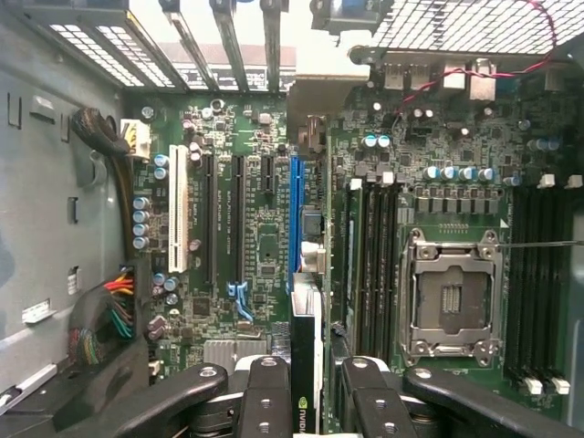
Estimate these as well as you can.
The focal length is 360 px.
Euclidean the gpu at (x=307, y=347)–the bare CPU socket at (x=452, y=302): 0.179 metres.
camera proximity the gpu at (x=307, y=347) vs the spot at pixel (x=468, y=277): The gpu at (x=307, y=347).
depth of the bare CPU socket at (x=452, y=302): 0.263 metres.
